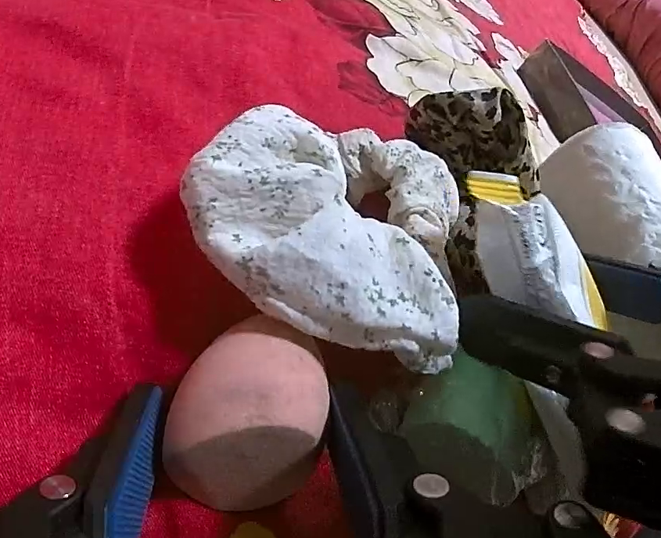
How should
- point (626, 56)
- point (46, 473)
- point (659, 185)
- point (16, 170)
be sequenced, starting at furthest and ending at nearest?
point (626, 56), point (659, 185), point (16, 170), point (46, 473)

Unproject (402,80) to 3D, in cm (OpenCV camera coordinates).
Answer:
(4.0, -9.7, 23.5)

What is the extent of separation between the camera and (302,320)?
0.111 m

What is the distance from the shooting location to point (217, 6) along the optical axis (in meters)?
0.190

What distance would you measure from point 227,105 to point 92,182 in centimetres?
6.1

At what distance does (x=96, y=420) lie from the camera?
0.099 meters

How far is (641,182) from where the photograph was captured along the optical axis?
0.614ft

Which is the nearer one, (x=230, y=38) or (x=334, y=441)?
(x=334, y=441)

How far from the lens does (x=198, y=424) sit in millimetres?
98

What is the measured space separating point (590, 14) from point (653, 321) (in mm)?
1082

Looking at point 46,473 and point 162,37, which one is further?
point 162,37

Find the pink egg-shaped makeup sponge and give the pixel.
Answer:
[251,420]

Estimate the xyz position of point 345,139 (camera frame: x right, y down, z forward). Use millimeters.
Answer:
(6, -42, 154)

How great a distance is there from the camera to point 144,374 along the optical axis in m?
0.110

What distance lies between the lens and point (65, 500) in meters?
0.065

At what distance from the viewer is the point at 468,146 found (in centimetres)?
16.9

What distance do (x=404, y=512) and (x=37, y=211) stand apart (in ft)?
0.369
